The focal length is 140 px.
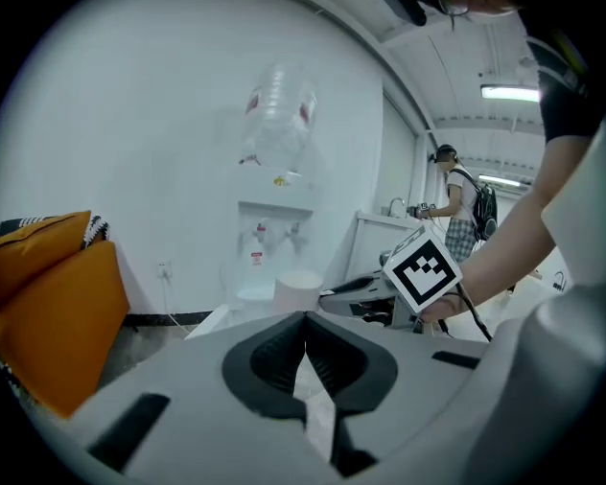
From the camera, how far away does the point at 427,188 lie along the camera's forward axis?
2.410m

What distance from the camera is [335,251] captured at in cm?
114.1

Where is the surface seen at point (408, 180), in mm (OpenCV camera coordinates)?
(1803, -1053, 2028)

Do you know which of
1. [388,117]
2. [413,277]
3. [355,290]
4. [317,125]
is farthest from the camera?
[388,117]

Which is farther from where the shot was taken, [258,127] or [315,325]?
[258,127]

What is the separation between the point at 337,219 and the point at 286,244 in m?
0.671

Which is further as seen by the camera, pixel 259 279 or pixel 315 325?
pixel 259 279

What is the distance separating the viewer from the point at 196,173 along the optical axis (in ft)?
1.781

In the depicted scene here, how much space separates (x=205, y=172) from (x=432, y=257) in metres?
0.814

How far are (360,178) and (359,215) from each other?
0.307m

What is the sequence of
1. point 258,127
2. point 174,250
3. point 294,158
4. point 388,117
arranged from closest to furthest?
1. point 258,127
2. point 294,158
3. point 174,250
4. point 388,117

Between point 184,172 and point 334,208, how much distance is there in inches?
36.38

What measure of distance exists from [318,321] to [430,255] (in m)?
0.129

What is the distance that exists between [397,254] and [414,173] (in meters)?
3.077

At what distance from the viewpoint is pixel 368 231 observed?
3.674 ft

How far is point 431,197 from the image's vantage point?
7.778 ft

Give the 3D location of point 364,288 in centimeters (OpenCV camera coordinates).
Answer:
(8.7, 6.6, 19.0)

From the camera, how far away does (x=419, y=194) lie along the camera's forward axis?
211.5 centimetres

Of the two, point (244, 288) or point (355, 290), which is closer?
point (355, 290)

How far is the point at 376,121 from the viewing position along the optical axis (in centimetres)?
106.1

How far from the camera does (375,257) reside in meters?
1.079

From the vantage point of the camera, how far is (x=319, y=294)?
9.28 inches

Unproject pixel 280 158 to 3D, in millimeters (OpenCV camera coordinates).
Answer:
(-78, -290, 455)
